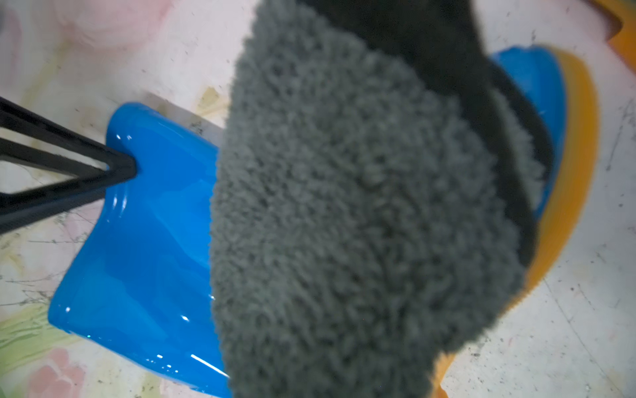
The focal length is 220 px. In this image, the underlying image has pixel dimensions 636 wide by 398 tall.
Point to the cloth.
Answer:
(361, 206)

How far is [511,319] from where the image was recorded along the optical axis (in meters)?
0.17

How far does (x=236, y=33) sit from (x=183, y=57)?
0.158 ft

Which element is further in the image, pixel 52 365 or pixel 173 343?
pixel 52 365

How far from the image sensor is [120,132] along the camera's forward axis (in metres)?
0.15

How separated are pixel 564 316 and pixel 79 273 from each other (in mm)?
365

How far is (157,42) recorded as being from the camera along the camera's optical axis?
7.32 inches

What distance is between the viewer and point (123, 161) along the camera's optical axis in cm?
14.9

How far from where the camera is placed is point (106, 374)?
189 mm

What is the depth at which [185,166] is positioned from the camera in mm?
159

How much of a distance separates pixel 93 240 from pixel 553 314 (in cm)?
35.2

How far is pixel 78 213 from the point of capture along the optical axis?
0.623 ft

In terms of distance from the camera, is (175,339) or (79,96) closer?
(175,339)

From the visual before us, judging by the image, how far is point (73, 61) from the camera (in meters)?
0.19

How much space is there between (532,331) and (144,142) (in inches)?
12.47

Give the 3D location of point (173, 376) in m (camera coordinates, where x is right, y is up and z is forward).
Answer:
(-0.107, -0.129, 0.169)

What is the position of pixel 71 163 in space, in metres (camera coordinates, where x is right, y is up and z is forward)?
(-0.148, 0.018, 0.136)
